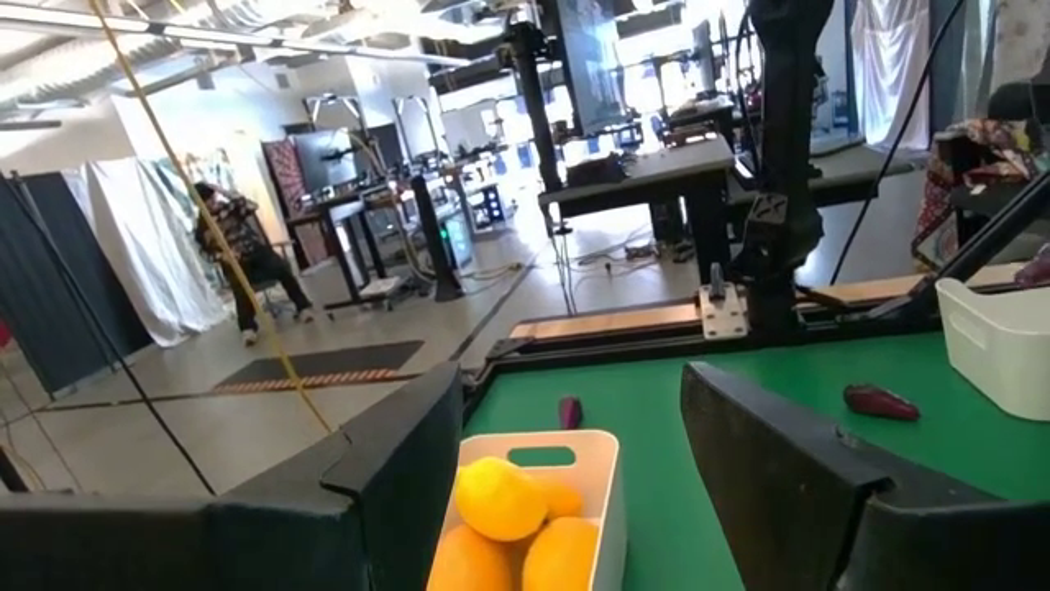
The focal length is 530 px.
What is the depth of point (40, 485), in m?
2.556
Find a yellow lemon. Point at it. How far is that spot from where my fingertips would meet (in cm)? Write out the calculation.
Where the fingertips would meet: pixel (578, 393), depth ≈ 11.0 cm
Yellow lemon: pixel (497, 494), depth ≈ 34.9 cm
Ahead = object depth - fingertip depth = 34.9 - 11.0 = 23.9 cm
Right of the fingertips ≈ -3.1 cm
Down from the fingertips ≈ 10.9 cm
Distance = √(ahead² + right² + down²) = √(23.9² + (-3.1)² + 10.9²) = 26.5 cm
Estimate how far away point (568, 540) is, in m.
0.336
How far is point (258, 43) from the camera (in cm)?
430.8
